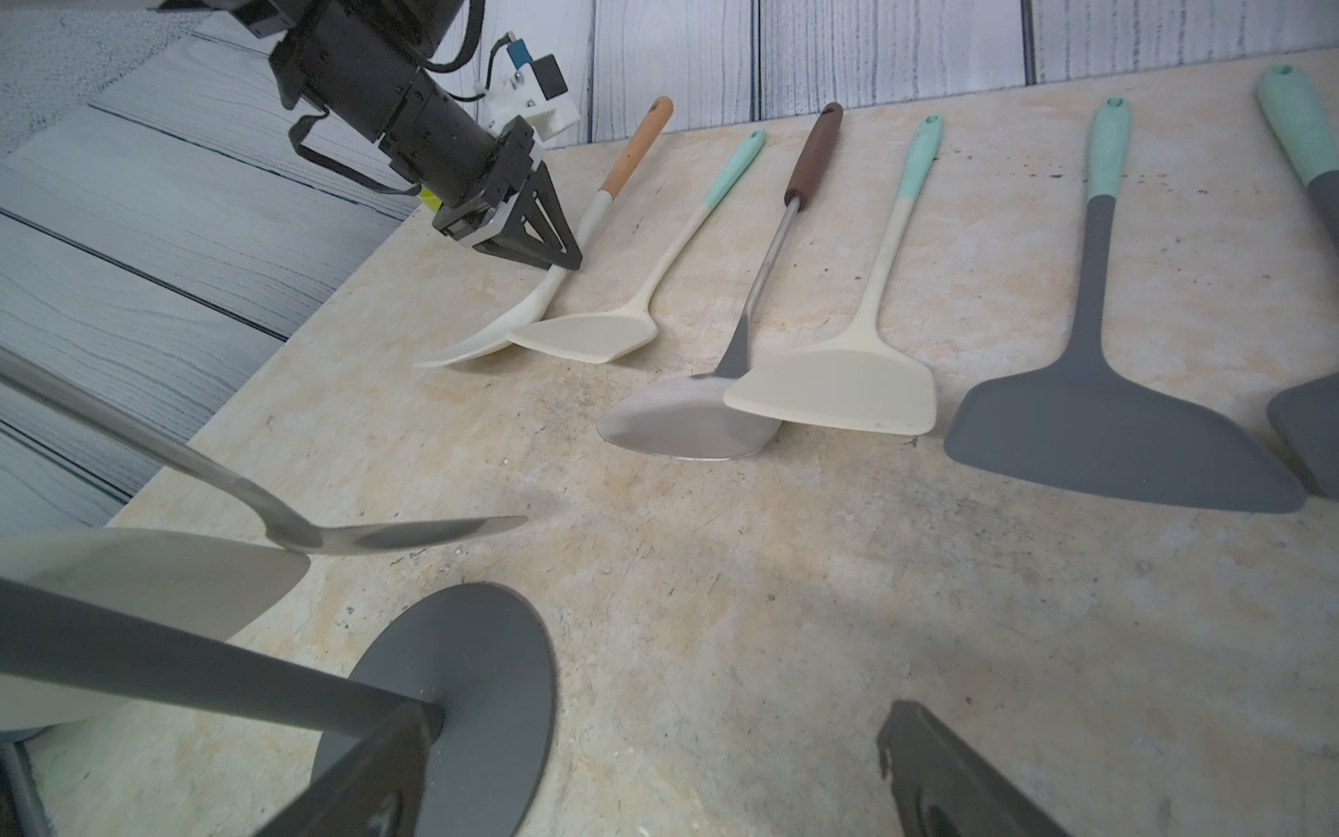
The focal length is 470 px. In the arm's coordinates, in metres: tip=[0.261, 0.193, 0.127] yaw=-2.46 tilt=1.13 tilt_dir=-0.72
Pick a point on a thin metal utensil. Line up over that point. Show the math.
Thin metal utensil: at (676, 420)
Going straight down, the gripper lands at: (760, 765)
Gap right in the image ≈ -0.024 m
Gap up in the image ≈ 0.147 m
Image right, in the arm's axes = (cos(yaw), sin(yaw)) = (cos(-2.46), sin(-2.46)) = (-0.777, -0.630)
Image up, in the arm's axes = (-sin(yaw), cos(yaw)) = (0.630, -0.777)
Move = gap right × image right + gap up × image up = -0.024 × (-0.777, -0.630) + 0.147 × (0.630, -0.777) = (0.111, -0.099) m
Target = tip + move = (0.261, 0.193) + (0.111, -0.099) = (0.372, 0.094) m
Length of the move = √(0.111² + (-0.099)²) = 0.149 m
Lined up before the move (within 0.02 m)? 0.149 ≥ 0.02, so no
